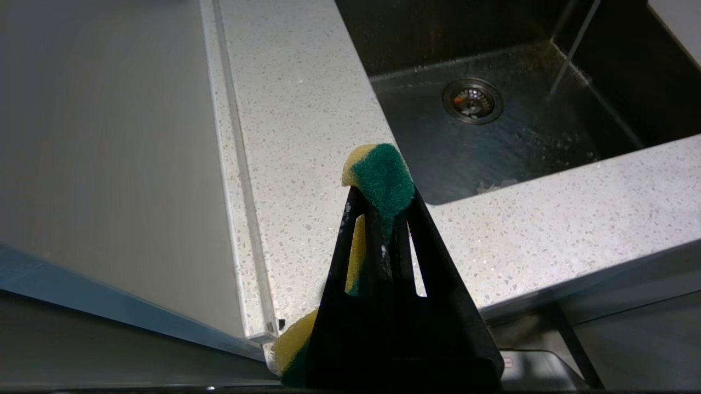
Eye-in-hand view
Q: Which is farther away in this picture, pixel x=264, y=328 or pixel x=199, y=76?
A: Pixel x=199, y=76 is more distant.
Q: distance camera pixel x=614, y=322
Use cm. Round it.
A: Maybe 88 cm.
Q: Estimate the distance from the camera to pixel x=610, y=123. Use cm. Round it.
A: About 66 cm from the camera.
Q: Estimate the real-world distance between pixel x=264, y=328 and pixel x=268, y=226. Use cm. Round it.
A: 11 cm or so.
Q: Estimate, in the real 3D scene, the distance from pixel x=610, y=123 to pixel x=614, y=322. Use cm. Round it.
A: Roughly 53 cm in a straight line.
Q: From the camera, how far is pixel x=552, y=167, in cm? Round it.
A: Its depth is about 64 cm.
Q: What's the depth to pixel x=694, y=163, in cm? Round it.
A: 37 cm.
